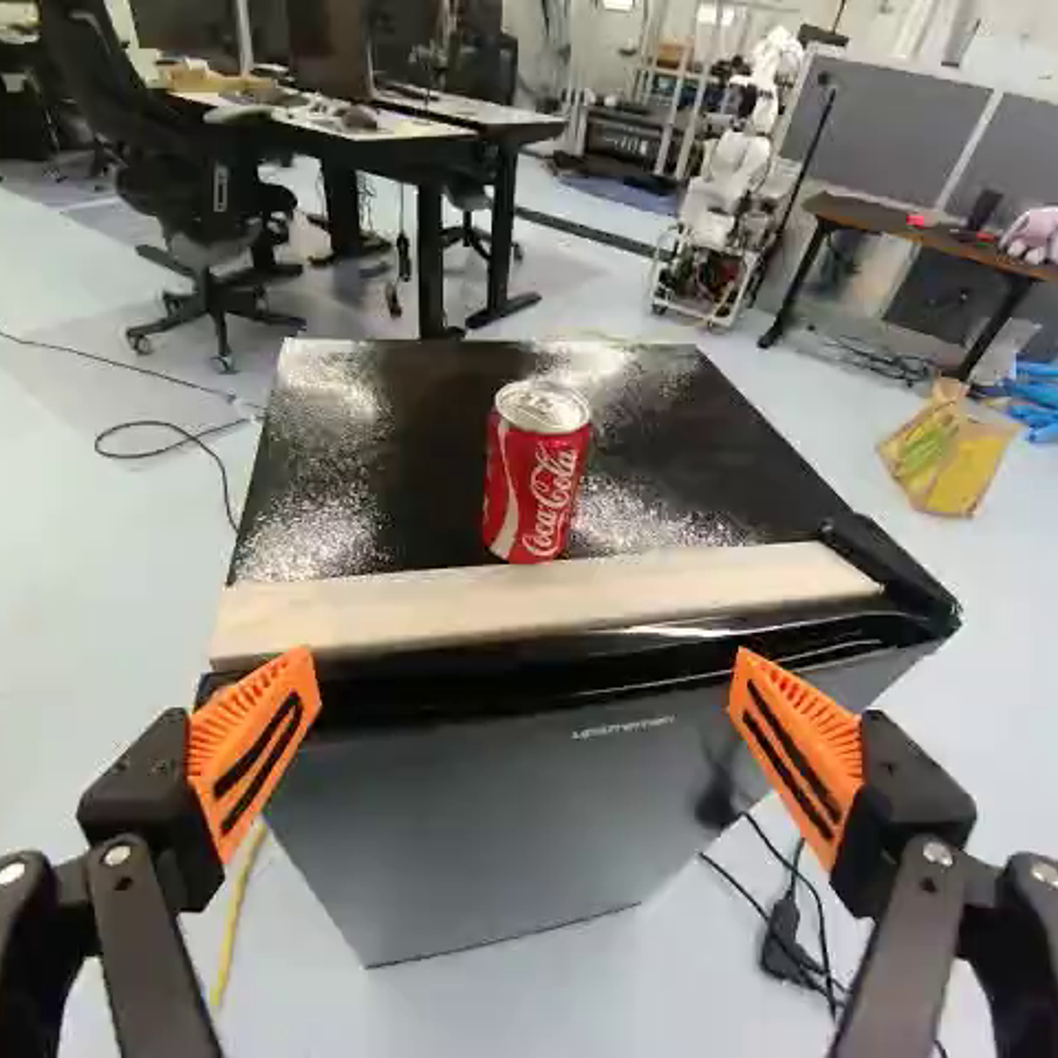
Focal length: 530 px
How wide does the red can measure? Tell me briefly. -> I'd put it at 5.4 centimeters.
What is the true length of the red can, not its size in pixels? Tell me briefly. -> It's about 11.4 centimeters long.
